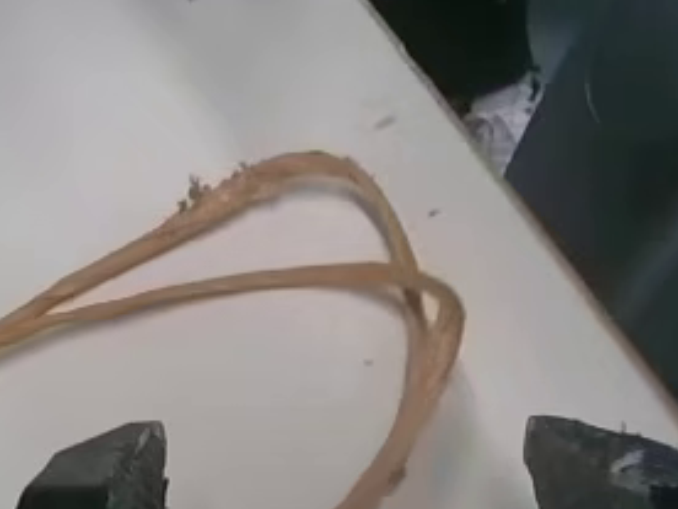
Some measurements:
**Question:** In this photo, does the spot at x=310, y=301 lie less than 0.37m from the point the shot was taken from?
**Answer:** Yes

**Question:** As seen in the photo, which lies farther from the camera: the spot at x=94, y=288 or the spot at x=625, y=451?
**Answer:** The spot at x=94, y=288 is the farther one.

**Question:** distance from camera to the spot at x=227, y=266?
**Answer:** 0.171m from the camera.

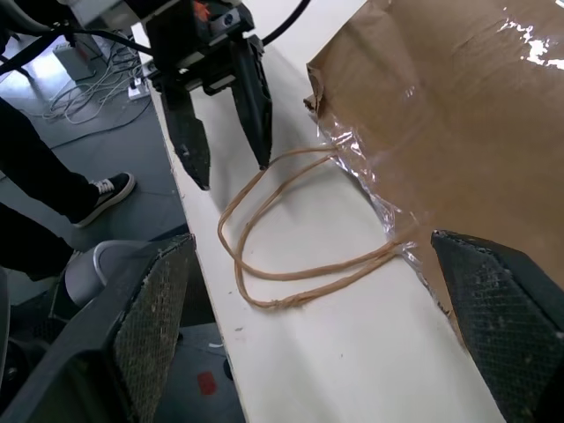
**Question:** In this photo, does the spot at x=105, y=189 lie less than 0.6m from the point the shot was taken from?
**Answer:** No

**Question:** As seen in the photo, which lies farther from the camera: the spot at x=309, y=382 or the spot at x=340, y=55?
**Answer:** The spot at x=340, y=55 is the farther one.

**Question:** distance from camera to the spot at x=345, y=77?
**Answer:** 0.241m from the camera.

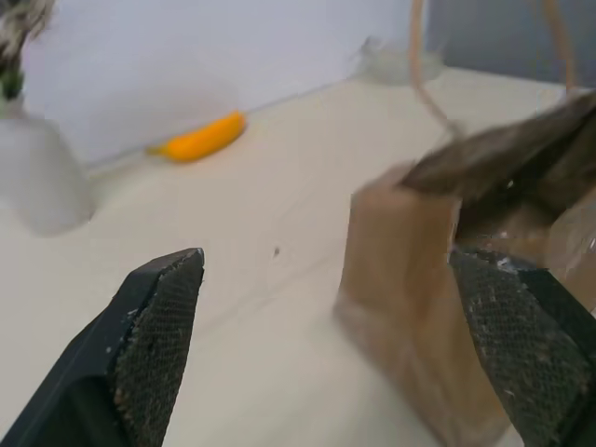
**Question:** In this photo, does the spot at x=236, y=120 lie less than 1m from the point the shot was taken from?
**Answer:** Yes

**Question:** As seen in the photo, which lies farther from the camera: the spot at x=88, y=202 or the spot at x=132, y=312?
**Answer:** The spot at x=88, y=202 is the farther one.

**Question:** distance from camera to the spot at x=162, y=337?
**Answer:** 0.073m from the camera.

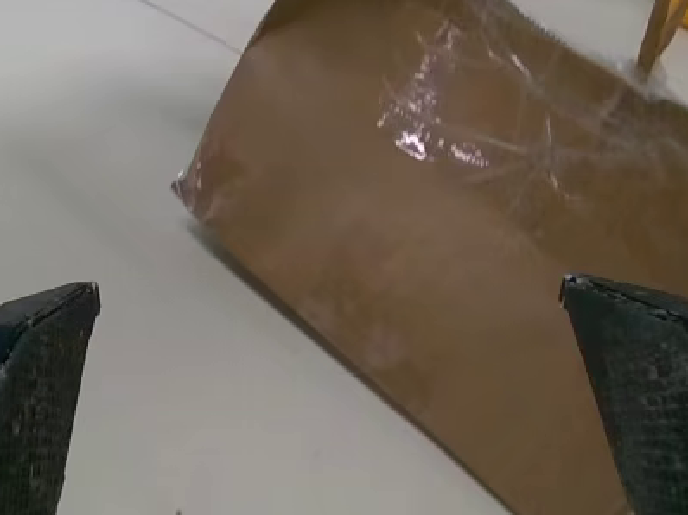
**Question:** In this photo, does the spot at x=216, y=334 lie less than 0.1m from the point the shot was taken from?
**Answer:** No

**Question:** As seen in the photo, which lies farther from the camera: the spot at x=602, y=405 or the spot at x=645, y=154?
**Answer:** The spot at x=645, y=154 is the farther one.

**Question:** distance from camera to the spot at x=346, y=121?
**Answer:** 0.255m from the camera.

